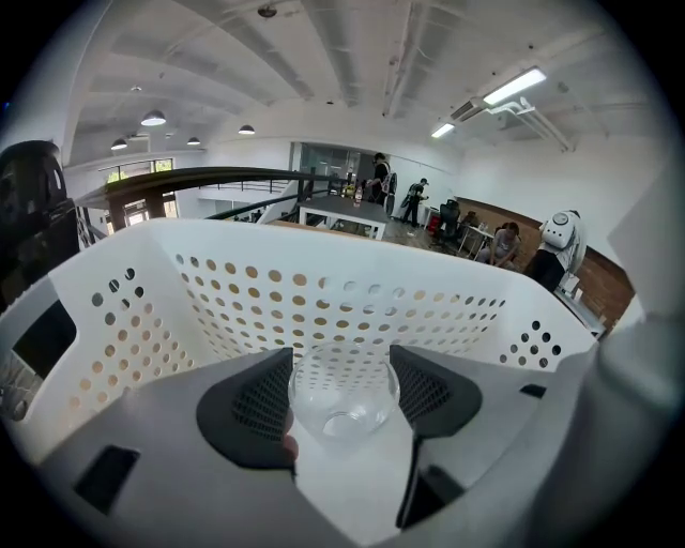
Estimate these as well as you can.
Find the distance between pixel [263, 160] and pixel [416, 216].
A. 4.3 m
B. 6.1 m
B
How much distance separates the camera from pixel [263, 160]?
A. 3.6 m
B. 5.1 m
B
Straight-line distance, pixel [393, 239] to pixel [298, 135]?
A. 10.0 m
B. 5.0 m
B
Is pixel [393, 239] set back farther from the camera than pixel [230, 164]?
A. Yes
B. No
B
Depth to pixel [298, 135], please.
A. 4.6 m
B. 8.7 m
A
